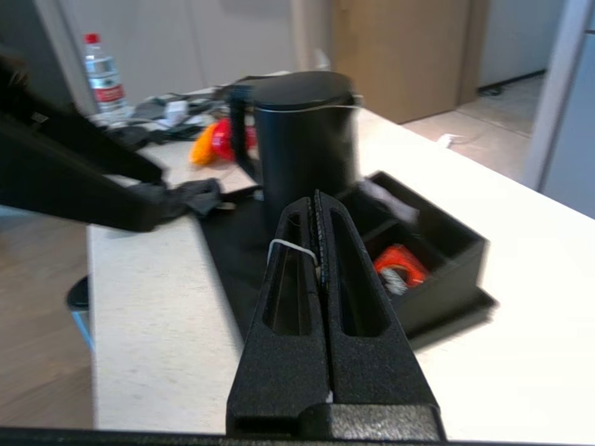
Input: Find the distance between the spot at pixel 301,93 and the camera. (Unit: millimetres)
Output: 435 mm
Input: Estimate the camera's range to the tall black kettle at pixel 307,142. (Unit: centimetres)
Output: 43.0 cm
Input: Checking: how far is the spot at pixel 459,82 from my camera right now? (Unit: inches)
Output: 102.9 in
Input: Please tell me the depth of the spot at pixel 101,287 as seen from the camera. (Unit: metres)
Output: 0.495 m
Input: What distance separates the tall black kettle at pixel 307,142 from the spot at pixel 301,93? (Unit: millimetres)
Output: 55 mm
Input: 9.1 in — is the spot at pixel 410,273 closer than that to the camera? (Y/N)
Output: N
